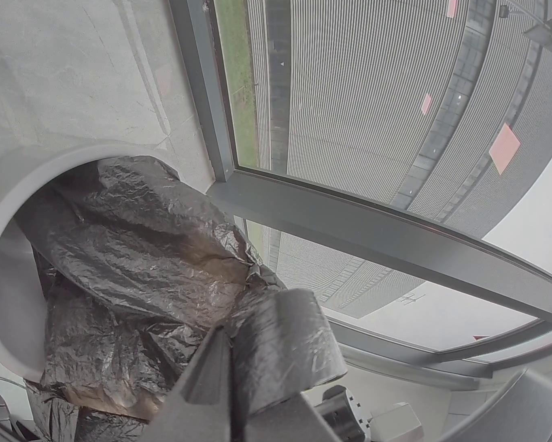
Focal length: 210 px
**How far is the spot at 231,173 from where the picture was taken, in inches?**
roughly 28.6 inches

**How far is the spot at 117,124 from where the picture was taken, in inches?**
roughly 11.5 inches

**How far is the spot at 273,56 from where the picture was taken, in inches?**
roughly 16.4 inches

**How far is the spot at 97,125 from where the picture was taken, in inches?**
roughly 10.0 inches

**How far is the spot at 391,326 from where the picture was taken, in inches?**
roughly 57.9 inches

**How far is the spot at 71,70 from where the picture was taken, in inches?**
roughly 6.7 inches

